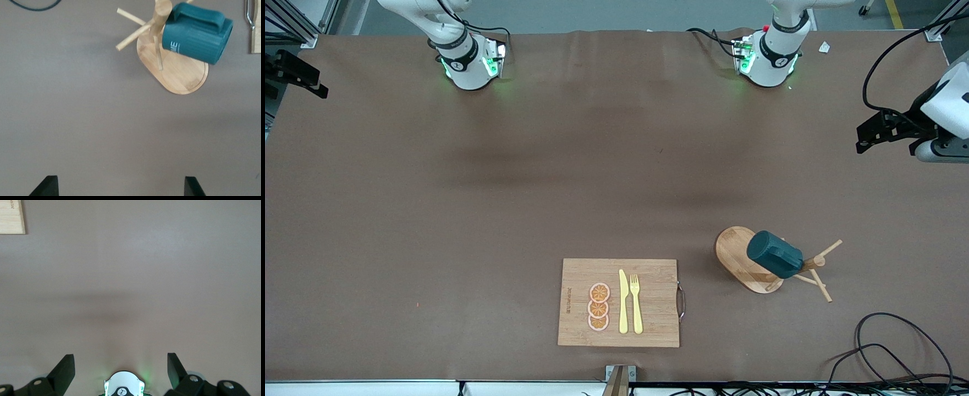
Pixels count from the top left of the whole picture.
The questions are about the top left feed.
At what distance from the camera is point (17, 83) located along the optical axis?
2.040 ft

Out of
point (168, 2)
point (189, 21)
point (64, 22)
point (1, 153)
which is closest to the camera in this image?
point (168, 2)

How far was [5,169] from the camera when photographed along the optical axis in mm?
655

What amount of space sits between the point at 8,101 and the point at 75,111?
0.659 feet

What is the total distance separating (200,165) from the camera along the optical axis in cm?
62.4

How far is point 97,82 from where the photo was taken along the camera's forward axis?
0.61 m

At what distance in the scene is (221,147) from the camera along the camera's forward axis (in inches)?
24.17

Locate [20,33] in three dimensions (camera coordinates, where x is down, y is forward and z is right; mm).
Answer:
(-179, 605, -305)

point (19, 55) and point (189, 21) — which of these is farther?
point (19, 55)

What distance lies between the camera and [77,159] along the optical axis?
2.100 feet

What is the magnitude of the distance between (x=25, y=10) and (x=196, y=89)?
514 millimetres

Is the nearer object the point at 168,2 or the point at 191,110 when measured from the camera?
the point at 168,2

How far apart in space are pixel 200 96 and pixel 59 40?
1.385 feet

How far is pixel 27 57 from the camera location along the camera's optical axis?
0.61 meters

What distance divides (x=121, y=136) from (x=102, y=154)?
8.2cm

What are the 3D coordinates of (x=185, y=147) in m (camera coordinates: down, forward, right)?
(0.145, 0.619, 0.162)

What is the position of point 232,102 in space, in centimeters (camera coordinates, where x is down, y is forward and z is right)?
(1.4, 59.8, 28.8)

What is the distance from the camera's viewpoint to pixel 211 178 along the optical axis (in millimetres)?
626

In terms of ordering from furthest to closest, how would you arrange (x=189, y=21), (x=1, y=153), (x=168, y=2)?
(x=1, y=153) → (x=189, y=21) → (x=168, y=2)

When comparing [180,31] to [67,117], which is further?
[67,117]

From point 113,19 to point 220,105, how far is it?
1.254ft

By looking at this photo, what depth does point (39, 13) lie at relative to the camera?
596mm

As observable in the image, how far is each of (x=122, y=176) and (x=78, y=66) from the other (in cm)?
35.0
